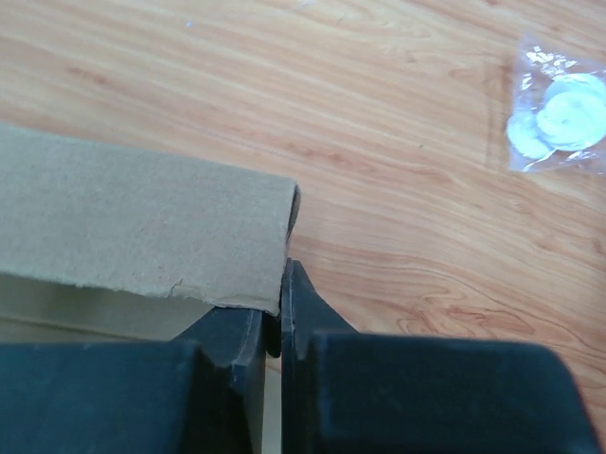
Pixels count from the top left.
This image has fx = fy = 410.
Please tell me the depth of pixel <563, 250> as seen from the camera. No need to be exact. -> Pixel <563, 250> sits 263 mm from the camera.
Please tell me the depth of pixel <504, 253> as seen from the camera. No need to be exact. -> Pixel <504, 253> sits 252 mm from the camera.
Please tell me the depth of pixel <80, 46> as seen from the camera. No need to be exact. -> Pixel <80, 46> sits 227 mm from the camera.
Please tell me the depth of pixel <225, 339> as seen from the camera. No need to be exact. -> Pixel <225, 339> sits 79 mm from the camera.
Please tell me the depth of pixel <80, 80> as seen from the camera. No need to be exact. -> Pixel <80, 80> sits 222 mm from the camera.
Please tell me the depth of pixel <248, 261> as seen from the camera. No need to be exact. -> Pixel <248, 261> sits 105 mm from the camera.
